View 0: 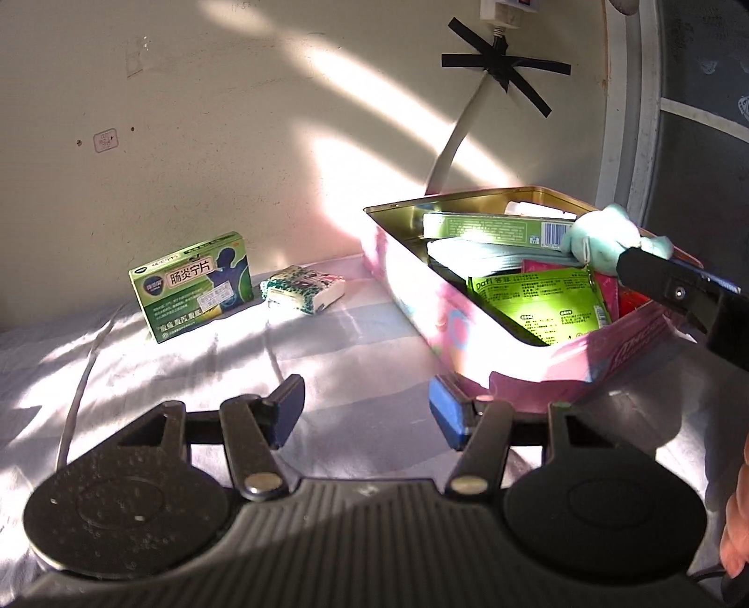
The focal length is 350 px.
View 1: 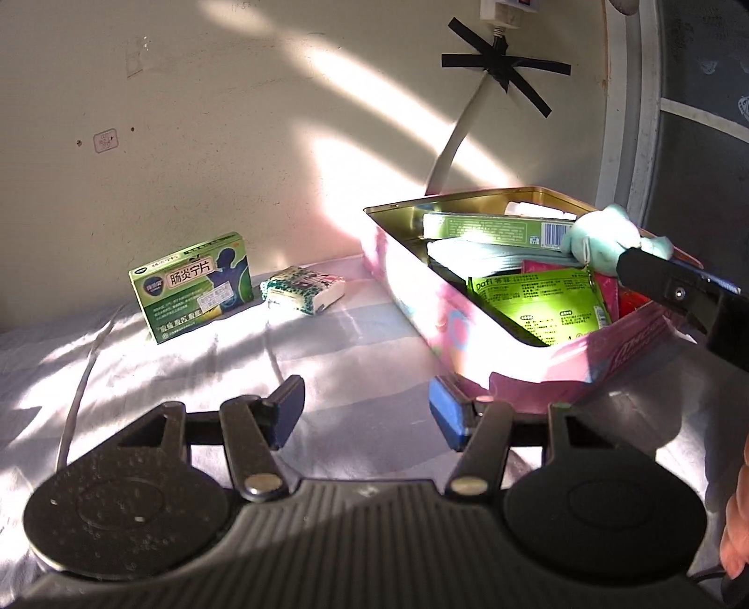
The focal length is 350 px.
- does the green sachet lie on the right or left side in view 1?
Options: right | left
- right
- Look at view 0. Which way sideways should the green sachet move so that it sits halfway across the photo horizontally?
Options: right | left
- left
